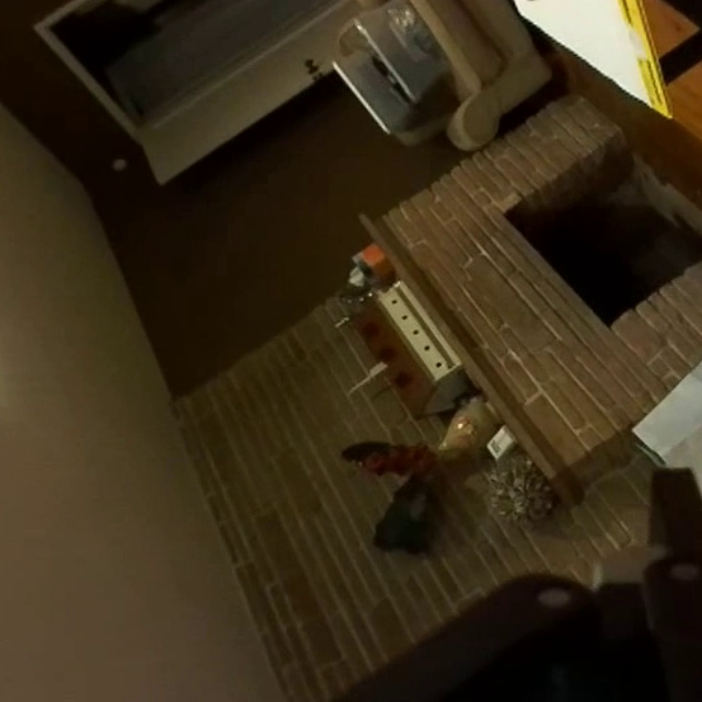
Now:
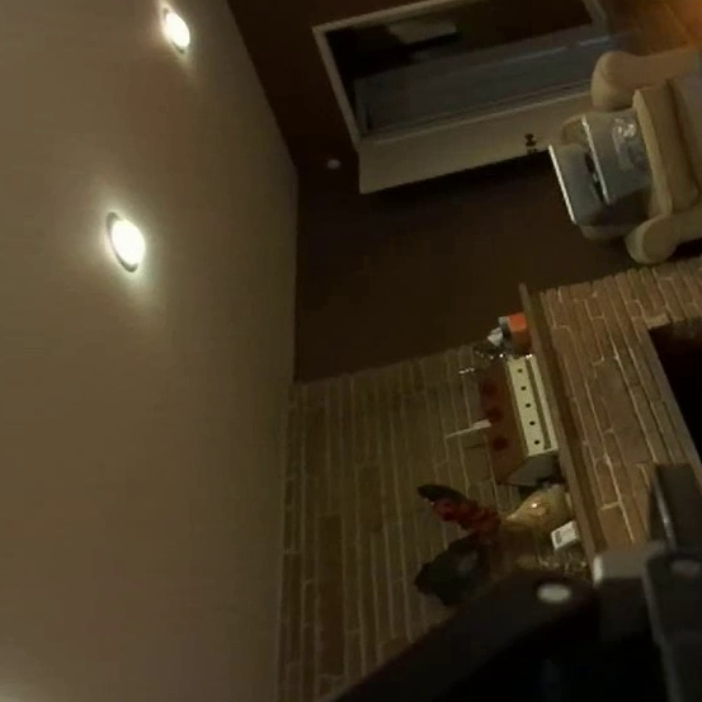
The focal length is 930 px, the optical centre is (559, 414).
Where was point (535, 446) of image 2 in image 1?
[438, 369]
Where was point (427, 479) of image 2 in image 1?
[346, 442]
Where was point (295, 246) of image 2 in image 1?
[116, 263]
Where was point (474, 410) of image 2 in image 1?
[364, 357]
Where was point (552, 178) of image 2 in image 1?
[350, 96]
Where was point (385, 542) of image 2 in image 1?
[330, 518]
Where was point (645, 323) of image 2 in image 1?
[498, 208]
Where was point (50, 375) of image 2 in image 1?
out of view
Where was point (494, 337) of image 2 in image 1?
[355, 278]
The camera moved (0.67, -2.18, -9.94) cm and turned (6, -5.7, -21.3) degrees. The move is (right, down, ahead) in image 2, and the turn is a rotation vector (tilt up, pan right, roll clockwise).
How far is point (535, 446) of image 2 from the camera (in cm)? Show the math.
In image 1: (438, 369)
Lens distortion: small
Without the rotation = (438, 369) rotated by (-6, 5.7, 21.3) degrees = (536, 441)
Parallax in y = 441 - 446 = -5 px, too small to triangulate
Depth by eye ≈ 389.6 cm
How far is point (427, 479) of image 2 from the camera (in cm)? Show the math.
In image 1: (346, 442)
Lens distortion: small
Without the rotation = (346, 442) rotated by (-6, 5.7, 21.3) degrees = (425, 475)
Parallax in y = 475 - 479 = -4 px, too small to triangulate
Depth by eye ≈ 400.0 cm
